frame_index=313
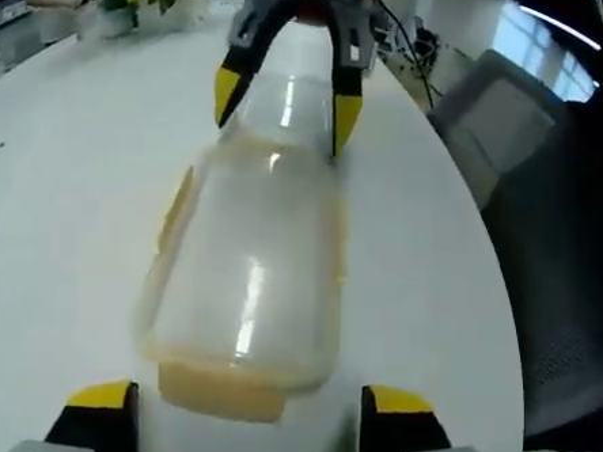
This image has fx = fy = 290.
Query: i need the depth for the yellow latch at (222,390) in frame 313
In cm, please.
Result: That's 11.6 cm.
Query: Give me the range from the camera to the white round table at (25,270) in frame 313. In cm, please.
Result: Close to 13.0 cm.
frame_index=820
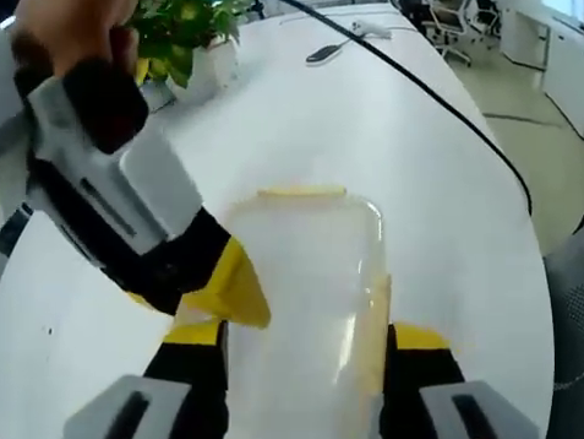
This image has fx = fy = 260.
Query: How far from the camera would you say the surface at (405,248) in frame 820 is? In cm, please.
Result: The surface at (405,248) in frame 820 sits about 20.4 cm away.
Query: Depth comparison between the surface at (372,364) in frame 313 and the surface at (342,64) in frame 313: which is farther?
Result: It would be the surface at (342,64) in frame 313.
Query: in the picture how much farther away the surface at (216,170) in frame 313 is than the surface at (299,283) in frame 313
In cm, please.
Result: Around 5.1 cm deeper.
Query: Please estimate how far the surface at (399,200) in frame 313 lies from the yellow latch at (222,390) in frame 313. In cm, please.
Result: approx 20.3 cm
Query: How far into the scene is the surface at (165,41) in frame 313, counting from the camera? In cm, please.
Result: About 50.2 cm.
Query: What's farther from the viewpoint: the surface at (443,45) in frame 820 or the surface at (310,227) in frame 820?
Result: It's the surface at (443,45) in frame 820.
